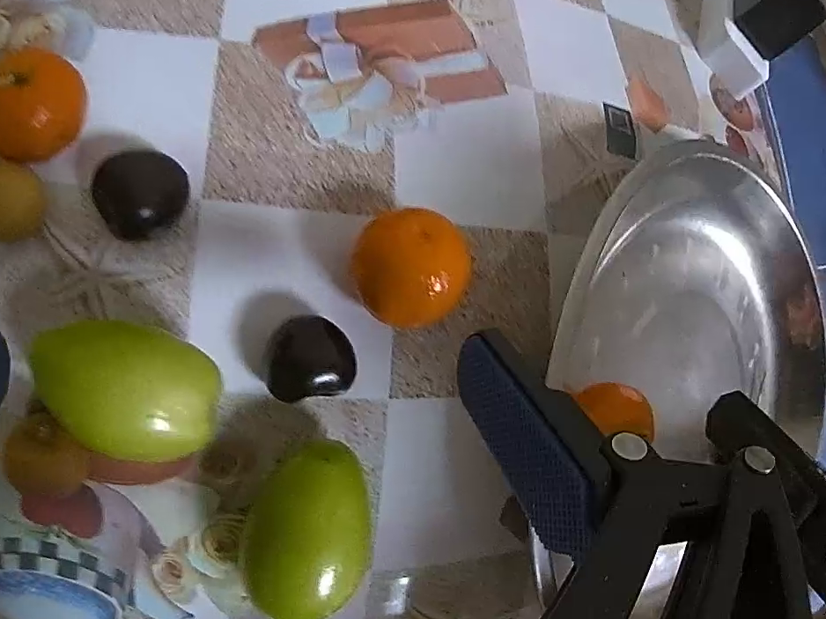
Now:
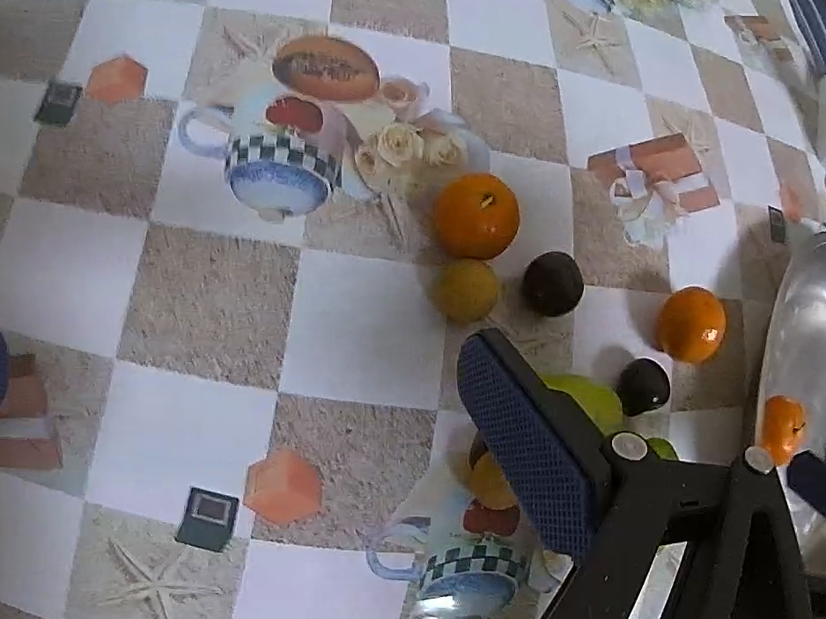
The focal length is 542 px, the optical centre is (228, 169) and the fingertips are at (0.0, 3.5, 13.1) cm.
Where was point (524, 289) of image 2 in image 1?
[96, 202]
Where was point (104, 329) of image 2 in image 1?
out of view
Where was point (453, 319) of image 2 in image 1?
out of view
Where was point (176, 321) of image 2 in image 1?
out of view
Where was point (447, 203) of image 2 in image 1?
out of view
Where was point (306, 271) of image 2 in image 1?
out of view
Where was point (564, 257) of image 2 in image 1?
[154, 159]
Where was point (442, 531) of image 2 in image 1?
out of view
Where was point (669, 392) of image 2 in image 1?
[360, 367]
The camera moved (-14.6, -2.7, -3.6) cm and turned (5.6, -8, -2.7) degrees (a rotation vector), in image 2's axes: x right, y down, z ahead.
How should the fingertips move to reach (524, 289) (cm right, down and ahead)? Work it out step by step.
Match in image 1: (96, 202)
Lens distortion: too large to triangulate
Estimated depth: about 20.5 cm
Right of the camera: about 12.7 cm
Down from the camera: about 5.1 cm
From the fingertips = (right, down, depth) - fingertips = (12.7, 5.1, 20.5) - (0.0, 3.5, 13.1) = (12.7, 1.6, 7.4) cm
Between the fingers? no
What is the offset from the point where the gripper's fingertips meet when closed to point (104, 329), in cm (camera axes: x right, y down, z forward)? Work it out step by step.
Match in image 1: out of view, so can't triangulate
Estimated depth: about 21.4 cm
Right of the camera: about -5.2 cm
Down from the camera: about 6.6 cm
From the fingertips = (right, down, depth) - fingertips = (-5.2, 6.6, 21.4) - (0.0, 3.5, 13.1) = (-5.2, 3.1, 8.3) cm
Between the fingers? no
